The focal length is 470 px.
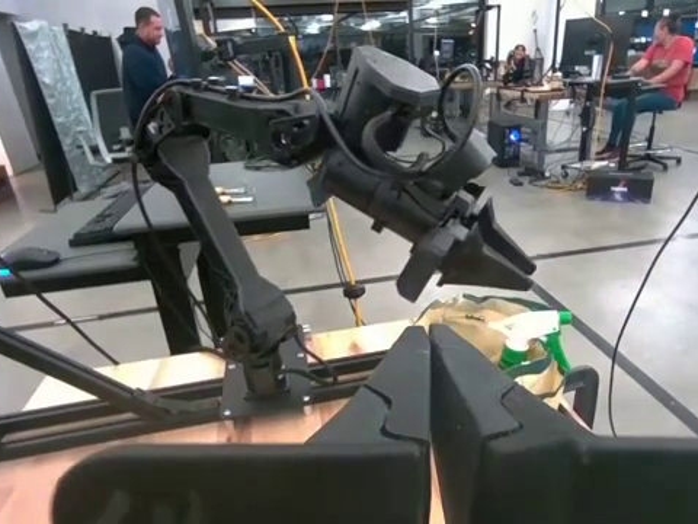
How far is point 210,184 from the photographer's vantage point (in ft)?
2.026

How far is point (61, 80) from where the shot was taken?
4266 mm

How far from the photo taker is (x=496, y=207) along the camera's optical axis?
4.049 m

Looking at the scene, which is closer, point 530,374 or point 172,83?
point 530,374

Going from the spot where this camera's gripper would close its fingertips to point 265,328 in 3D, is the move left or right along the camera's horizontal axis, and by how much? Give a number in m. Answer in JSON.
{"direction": "left", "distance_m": 0.125}

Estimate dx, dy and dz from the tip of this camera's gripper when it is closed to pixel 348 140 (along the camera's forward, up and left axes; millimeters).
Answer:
(291, 122, 18)

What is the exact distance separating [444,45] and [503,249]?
608.4 centimetres

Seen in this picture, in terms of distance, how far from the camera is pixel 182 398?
0.691 m

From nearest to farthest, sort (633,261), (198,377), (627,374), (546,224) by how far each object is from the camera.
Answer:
(198,377) < (627,374) < (633,261) < (546,224)

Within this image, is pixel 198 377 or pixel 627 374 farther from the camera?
pixel 627 374

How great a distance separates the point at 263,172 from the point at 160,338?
149.9 cm

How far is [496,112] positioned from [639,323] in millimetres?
3504

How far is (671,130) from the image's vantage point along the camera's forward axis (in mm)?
6017

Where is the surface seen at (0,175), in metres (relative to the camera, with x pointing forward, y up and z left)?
(5.232, 0.921, 3.695)

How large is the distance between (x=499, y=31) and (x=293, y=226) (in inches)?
219.89

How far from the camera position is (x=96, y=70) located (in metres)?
4.779

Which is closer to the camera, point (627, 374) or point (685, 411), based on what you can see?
point (685, 411)

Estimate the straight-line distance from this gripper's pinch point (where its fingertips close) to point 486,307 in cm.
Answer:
54.2

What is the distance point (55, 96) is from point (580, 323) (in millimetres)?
4519

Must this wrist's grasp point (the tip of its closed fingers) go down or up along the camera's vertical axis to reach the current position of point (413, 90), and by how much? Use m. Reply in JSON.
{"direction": "up", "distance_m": 0.151}

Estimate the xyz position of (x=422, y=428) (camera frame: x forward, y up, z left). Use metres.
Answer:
(0.061, -0.022, -0.010)

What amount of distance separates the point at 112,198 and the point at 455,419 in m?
1.565

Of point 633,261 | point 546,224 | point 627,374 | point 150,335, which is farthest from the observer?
point 546,224

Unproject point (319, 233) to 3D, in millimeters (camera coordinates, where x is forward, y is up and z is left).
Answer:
(3796, 226, 232)

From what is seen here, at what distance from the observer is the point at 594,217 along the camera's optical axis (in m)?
3.621

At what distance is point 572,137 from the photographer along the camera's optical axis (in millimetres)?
4986

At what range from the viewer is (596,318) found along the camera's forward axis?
92.13 inches
